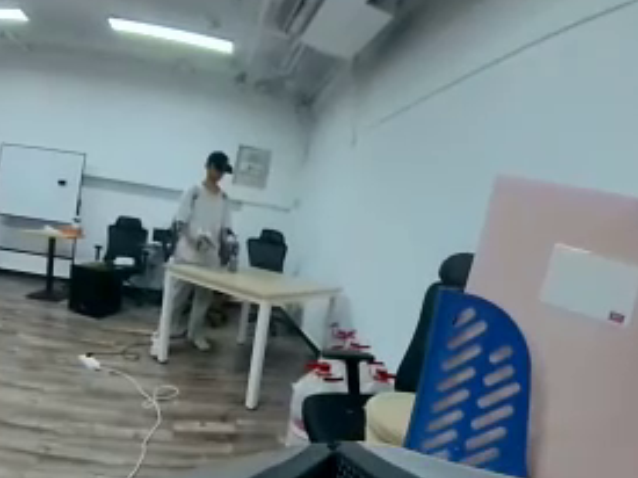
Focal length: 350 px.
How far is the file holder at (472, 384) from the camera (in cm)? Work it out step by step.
Real size ≈ 11.5 cm
Edge pixels: (422, 368), (529, 393)
Apparent size = √((529 − 422)² + (393 − 368)²) = 110 px
Depth = focal length × real size / apparent size = 350 × 11.5 / 110 = 36.6 cm
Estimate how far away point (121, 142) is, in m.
4.035
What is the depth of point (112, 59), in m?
3.790
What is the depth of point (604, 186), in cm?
101.6
